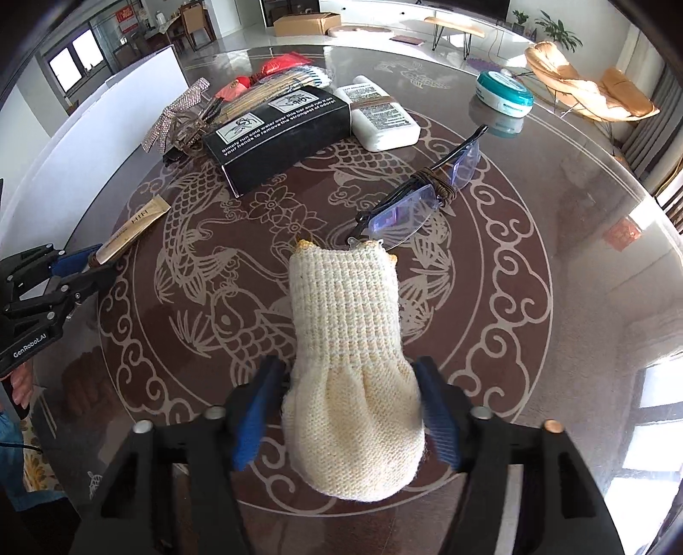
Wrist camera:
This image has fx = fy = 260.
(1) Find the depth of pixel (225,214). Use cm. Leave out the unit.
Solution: 16.8
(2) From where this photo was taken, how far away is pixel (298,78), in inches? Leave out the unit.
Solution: 8.0
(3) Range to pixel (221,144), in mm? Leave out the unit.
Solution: 149
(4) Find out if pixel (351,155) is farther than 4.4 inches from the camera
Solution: yes
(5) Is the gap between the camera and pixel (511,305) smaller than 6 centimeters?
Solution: no
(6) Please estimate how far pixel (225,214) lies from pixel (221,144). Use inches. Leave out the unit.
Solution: 2.0
